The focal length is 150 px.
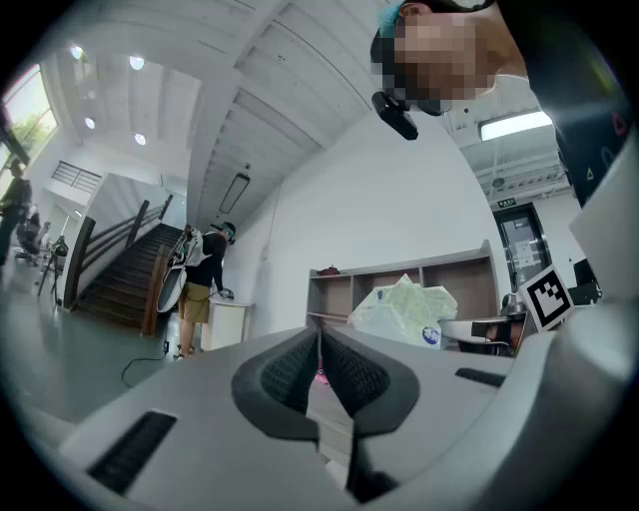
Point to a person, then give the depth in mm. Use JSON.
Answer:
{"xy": [204, 285], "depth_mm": 1426}

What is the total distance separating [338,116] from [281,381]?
2.061m

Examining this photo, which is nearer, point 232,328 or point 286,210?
point 232,328

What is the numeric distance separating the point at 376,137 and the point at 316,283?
1.285m

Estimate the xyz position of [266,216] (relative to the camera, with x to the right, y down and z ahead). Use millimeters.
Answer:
(-901, -651, 2420)

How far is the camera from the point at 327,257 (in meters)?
1.089

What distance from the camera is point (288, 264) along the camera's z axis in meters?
1.484

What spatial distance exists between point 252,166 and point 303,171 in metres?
0.917

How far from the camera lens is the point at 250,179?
7.643ft

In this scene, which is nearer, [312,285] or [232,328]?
[312,285]

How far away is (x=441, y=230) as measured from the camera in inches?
22.97

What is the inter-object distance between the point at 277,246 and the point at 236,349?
70.28 inches

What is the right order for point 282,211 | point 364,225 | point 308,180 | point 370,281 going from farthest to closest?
point 282,211 → point 308,180 → point 364,225 → point 370,281

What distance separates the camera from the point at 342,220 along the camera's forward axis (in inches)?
42.50

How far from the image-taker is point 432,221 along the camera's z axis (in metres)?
0.623

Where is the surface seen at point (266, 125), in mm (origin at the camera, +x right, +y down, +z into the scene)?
(-659, -1599, 1464)

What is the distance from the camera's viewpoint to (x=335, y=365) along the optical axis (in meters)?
0.086

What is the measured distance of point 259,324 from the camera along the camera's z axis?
1.658 meters

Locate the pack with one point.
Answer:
(403, 312)
